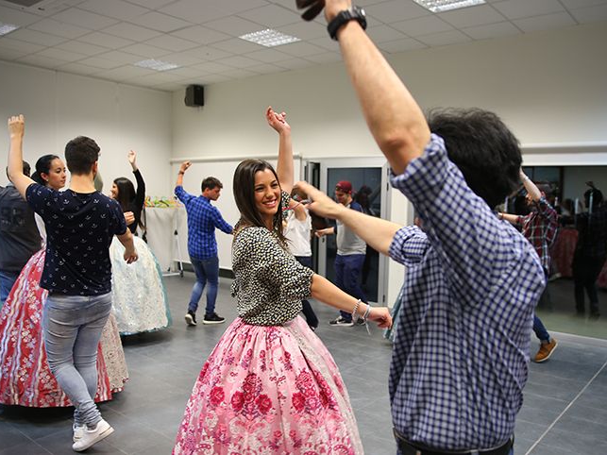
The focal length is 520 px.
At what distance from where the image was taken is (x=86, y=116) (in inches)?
352

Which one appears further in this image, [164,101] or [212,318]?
[164,101]

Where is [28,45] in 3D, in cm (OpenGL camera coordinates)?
(-375, 248, -703)

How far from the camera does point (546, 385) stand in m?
4.18

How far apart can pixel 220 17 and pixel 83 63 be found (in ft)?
10.9

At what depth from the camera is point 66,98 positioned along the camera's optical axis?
8657mm

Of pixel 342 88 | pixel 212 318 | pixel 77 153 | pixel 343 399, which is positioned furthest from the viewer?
pixel 342 88

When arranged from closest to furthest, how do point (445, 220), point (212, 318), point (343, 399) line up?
point (445, 220) → point (343, 399) → point (212, 318)

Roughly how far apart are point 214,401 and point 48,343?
1.28 metres

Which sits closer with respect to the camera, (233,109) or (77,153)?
(77,153)

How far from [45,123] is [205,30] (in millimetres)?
3738

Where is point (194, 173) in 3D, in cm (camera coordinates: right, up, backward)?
(-204, 102, -977)

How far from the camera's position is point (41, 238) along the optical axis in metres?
4.37

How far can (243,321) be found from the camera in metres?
2.21

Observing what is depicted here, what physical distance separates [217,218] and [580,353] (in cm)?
394

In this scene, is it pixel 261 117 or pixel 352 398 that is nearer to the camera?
pixel 352 398

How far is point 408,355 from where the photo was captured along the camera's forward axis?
101cm

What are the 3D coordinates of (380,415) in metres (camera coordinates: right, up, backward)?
(0.51, -1.25, -3.48)

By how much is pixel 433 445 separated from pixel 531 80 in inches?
239

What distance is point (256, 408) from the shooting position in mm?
1974

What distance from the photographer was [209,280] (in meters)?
5.88

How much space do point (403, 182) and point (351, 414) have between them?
164cm

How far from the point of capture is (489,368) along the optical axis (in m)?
0.93
